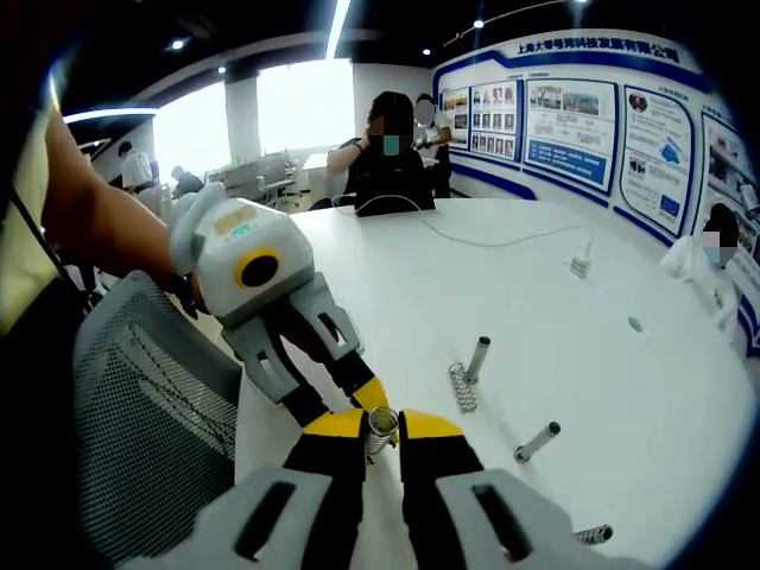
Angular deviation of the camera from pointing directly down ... 56 deg
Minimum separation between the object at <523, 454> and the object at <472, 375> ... 8.4 centimeters
